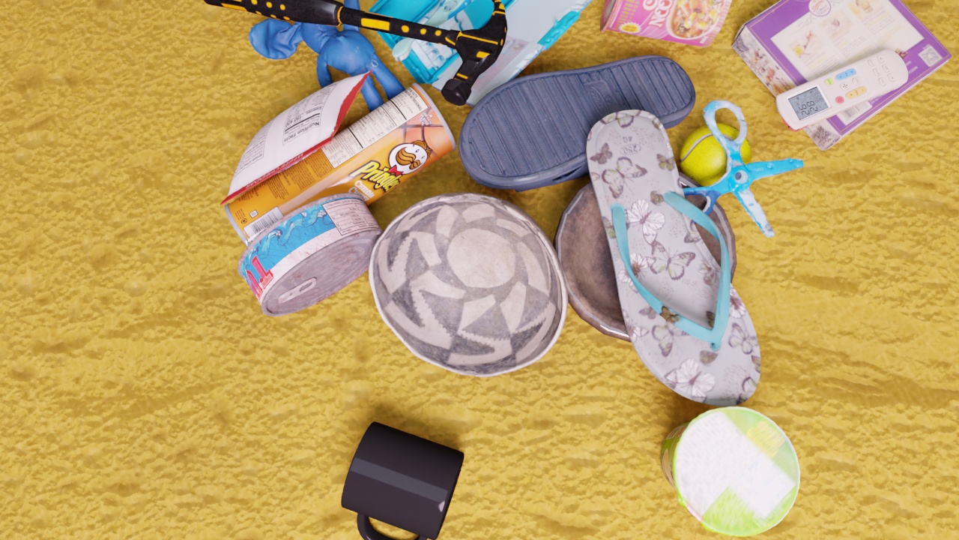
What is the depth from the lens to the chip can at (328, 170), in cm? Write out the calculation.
Opposite edges: (241, 240), (439, 113)
True size parallel to the image plane: about 22.8 cm
Apparent size = sqrt((439 - 241)^2 + (240 - 113)^2) = 235 px
Focal length: about 690 px
Depth = focal length * true size / apparent size = 690 * 22.8 / 235 = 66.9 cm
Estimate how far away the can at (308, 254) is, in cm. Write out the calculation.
Opposite edges: (251, 290), (372, 215)
True size parallel to the image plane: about 12.9 cm
Apparent size = sqrt((372 - 251)^2 + (290 - 215)^2) = 142 px
Depth = focal length * true size / apparent size = 690 * 12.9 / 142 = 62.7 cm
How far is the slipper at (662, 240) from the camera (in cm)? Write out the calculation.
Opposite edges: (625, 110), (712, 406)
True size parallel to the image plane: about 25.7 cm
Apparent size = sqrt((712 - 625)^2 + (406 - 110)^2) = 309 px
Depth = focal length * true size / apparent size = 690 * 25.7 / 309 = 57.4 cm
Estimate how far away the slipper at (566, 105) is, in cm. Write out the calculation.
Opposite edges: (458, 150), (694, 92)
True size parallel to the image plane: about 23.7 cm
Apparent size = sqrt((694 - 458)^2 + (150 - 92)^2) = 243 px
Depth = focal length * true size / apparent size = 690 * 23.7 / 243 = 67.3 cm
